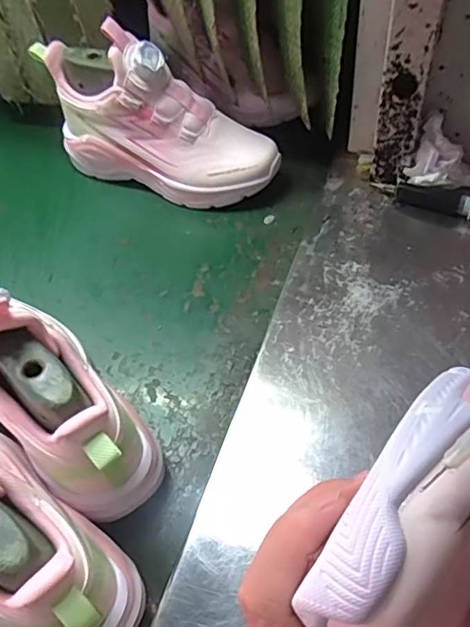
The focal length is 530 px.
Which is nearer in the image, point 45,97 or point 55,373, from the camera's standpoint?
point 55,373

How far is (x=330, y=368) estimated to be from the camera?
1.386 ft

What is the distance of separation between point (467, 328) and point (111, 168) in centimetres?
42.7

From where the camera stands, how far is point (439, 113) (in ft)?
1.776

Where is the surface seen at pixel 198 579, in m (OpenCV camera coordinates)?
(-0.023, 0.171, 0.316)

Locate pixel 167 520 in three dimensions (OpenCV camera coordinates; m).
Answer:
(-0.050, 0.157, 0.381)

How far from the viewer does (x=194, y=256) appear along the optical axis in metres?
0.567

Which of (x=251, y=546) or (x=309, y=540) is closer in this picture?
(x=309, y=540)

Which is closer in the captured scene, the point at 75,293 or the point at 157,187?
the point at 75,293

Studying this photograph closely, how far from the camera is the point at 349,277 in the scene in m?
0.490

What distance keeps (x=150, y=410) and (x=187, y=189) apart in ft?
0.869

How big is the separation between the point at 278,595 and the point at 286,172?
0.569 meters

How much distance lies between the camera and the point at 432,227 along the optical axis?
0.548 meters

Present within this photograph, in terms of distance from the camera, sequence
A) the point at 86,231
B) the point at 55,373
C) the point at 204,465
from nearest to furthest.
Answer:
the point at 55,373, the point at 204,465, the point at 86,231

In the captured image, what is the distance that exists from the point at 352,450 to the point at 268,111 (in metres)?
0.457

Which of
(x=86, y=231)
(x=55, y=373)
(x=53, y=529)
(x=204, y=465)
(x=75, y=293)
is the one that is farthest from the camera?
(x=86, y=231)

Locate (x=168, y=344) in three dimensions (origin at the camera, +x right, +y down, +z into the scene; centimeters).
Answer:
(-5.8, 3.5, 50.2)

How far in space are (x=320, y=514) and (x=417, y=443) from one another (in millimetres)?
42

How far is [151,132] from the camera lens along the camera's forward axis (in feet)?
1.981

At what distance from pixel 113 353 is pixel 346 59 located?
349mm

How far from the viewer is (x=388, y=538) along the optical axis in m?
0.114

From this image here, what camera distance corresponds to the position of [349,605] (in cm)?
11.5

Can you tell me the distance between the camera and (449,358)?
1.359ft
